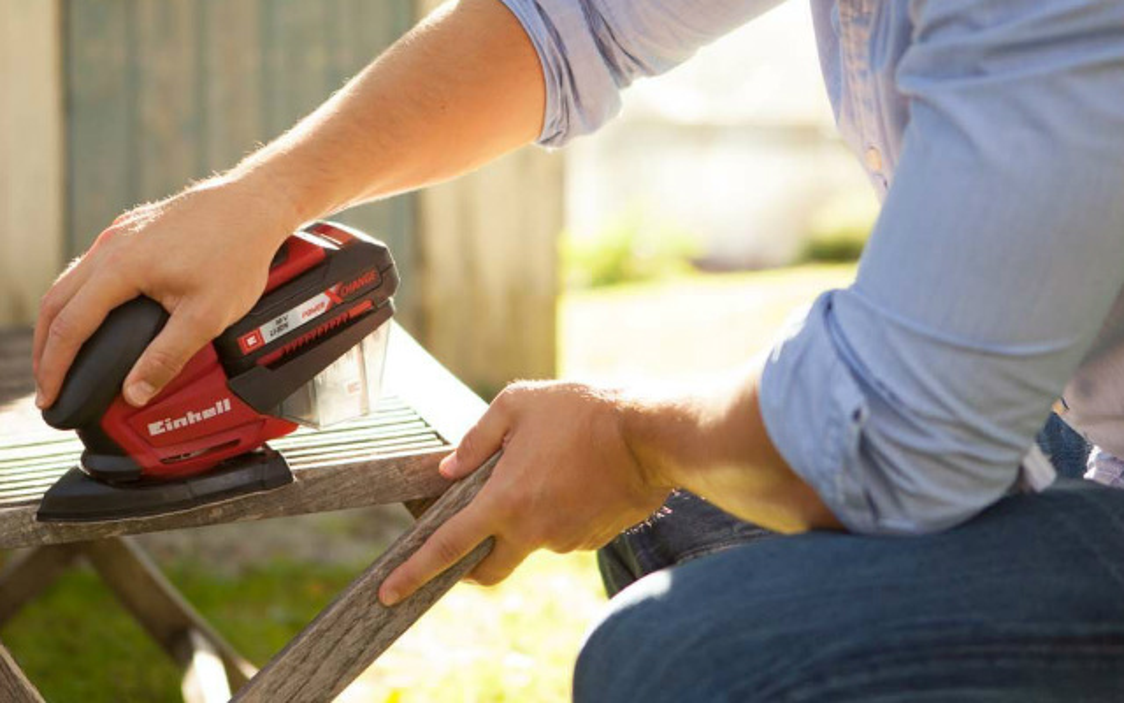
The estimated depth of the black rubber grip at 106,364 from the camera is 130 centimetres.
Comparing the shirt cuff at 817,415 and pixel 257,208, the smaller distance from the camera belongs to the shirt cuff at 817,415.
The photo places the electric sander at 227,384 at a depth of 136 centimetres.
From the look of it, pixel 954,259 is 115 centimetres from the camera.
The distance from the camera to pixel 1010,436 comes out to 118 centimetres.
